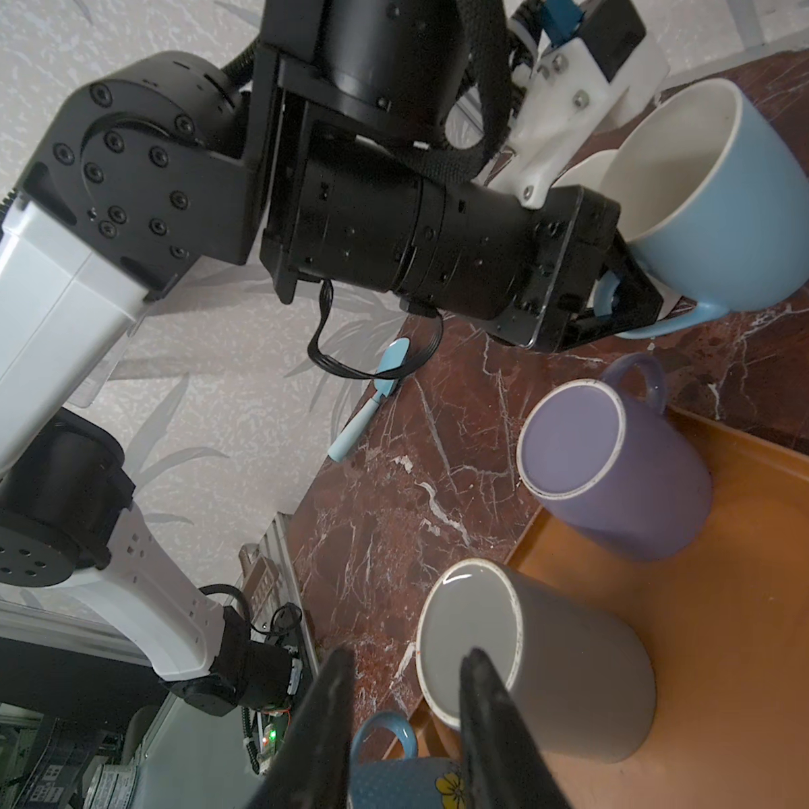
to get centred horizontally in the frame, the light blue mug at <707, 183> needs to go left.
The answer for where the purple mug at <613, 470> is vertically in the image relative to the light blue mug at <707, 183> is down.
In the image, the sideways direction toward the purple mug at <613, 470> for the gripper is right.
